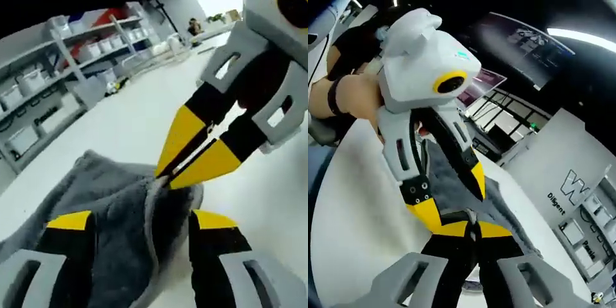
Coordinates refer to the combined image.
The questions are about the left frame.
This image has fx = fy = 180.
the grey towel near (107, 206) distance to camera (inches):
9
lens-to-spot at (116, 92) distance (inches):
49
the spot at (210, 215) vs the spot at (136, 193) nearer camera:
spot at (210, 215)
camera depth of the spot at (88, 198) (inches):
11
depth reading for the spot at (69, 30) (inches):
88
the spot at (148, 287) depth (from camera) (inches):
5
depth to the spot at (161, 126) (inches):
15
